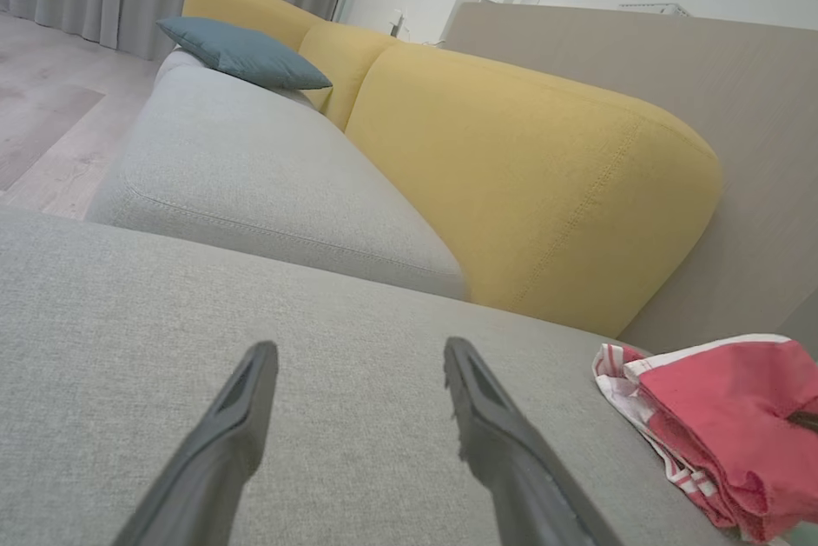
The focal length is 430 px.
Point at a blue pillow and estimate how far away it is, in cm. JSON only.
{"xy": [245, 55], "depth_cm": 141.0}
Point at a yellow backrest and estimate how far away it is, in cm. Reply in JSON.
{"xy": [539, 175], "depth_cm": 67.7}
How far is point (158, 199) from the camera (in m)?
0.505
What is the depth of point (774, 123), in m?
0.651
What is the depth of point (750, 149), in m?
0.677
